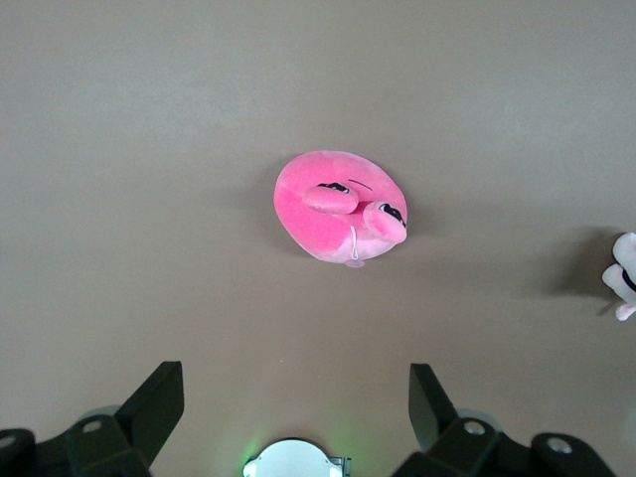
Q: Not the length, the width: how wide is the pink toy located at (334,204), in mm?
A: 150 mm
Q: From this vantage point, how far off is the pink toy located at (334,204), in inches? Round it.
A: 16 in
